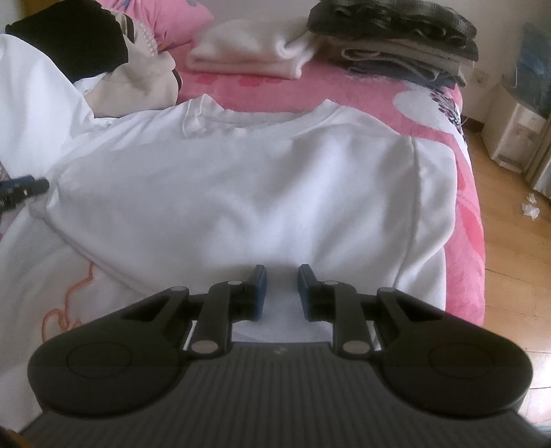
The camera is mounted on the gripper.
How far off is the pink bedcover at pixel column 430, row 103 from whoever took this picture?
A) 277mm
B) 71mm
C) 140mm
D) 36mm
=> A)
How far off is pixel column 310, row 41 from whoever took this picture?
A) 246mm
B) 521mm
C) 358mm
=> C)
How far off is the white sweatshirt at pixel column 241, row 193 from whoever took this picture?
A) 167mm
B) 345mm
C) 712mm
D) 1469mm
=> A)
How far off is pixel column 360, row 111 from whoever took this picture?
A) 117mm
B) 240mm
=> B)
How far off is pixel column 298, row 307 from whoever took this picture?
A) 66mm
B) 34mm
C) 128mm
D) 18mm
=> C)
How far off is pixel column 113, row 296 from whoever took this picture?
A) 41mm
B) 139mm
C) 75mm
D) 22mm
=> B)
